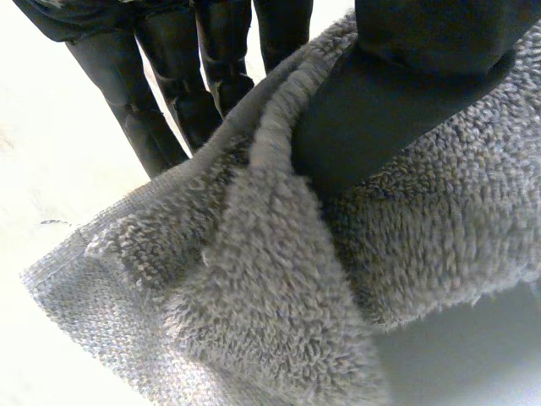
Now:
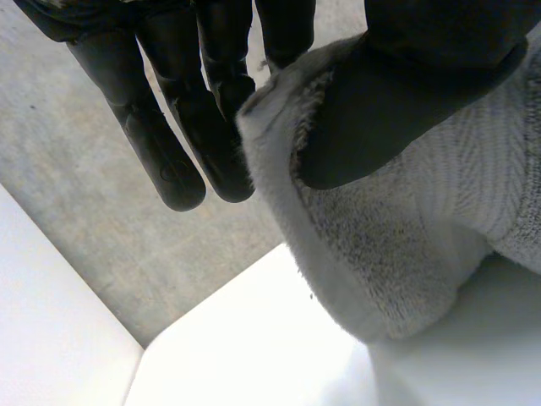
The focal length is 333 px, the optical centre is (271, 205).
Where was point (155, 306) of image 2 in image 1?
out of view
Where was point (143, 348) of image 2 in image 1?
out of view
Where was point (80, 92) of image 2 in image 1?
out of view
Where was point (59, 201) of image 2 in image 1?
out of view
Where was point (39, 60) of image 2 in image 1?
out of view
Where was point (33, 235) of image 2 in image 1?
out of view
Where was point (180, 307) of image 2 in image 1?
out of view
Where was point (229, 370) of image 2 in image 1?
out of view
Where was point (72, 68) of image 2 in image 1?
out of view
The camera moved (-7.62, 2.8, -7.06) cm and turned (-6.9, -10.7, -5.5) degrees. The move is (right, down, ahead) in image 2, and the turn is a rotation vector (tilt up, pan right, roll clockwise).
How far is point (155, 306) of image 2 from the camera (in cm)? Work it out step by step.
Same point in image 1: out of view, so can't triangulate
Depth by eye ≈ 65.2 cm
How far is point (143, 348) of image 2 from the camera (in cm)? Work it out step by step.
Same point in image 1: out of view, so can't triangulate
Depth by eye ≈ 63.5 cm
